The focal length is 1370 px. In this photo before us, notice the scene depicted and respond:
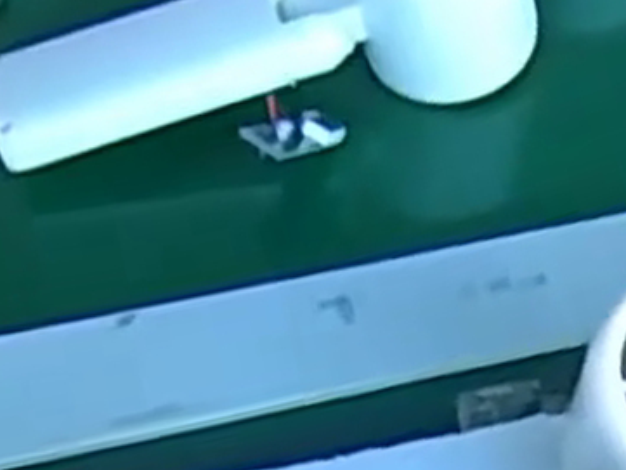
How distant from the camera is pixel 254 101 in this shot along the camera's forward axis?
42.8cm

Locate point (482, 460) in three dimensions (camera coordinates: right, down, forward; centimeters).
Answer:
(4.2, 5.6, 34.2)

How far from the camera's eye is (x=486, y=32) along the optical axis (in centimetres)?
42.2

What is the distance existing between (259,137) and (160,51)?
46 mm

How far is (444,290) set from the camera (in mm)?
389

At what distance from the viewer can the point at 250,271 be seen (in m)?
0.460

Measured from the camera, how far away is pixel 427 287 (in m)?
0.389

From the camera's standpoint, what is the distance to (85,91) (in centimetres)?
42.4

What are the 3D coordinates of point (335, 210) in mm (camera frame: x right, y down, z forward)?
(7, -8, 442)

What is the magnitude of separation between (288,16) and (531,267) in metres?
0.112

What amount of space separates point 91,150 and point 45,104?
0.018 meters

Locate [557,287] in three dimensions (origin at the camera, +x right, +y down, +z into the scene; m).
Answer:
(0.069, 0.015, 0.384)

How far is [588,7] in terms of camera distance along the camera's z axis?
536 mm

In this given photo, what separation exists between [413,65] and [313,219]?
0.197 ft

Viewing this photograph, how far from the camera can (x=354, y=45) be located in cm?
42.6

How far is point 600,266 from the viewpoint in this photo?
0.383 m
